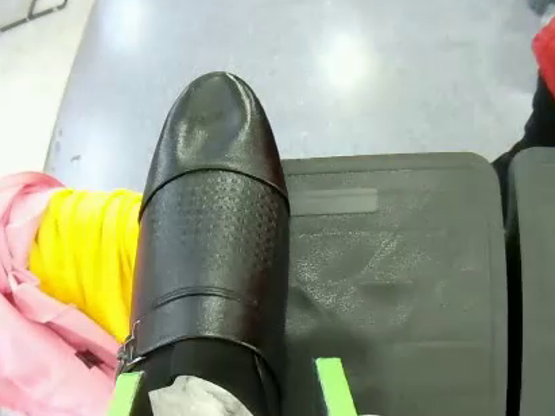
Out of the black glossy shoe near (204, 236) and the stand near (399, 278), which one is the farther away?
the stand

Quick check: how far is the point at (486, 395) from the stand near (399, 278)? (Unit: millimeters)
87 millimeters

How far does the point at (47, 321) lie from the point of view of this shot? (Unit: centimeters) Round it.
60 centimeters

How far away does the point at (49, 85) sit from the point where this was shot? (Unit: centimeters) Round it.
185 centimeters

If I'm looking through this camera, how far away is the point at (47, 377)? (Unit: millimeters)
626 millimeters

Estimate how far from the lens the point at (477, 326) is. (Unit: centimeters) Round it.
26 centimeters

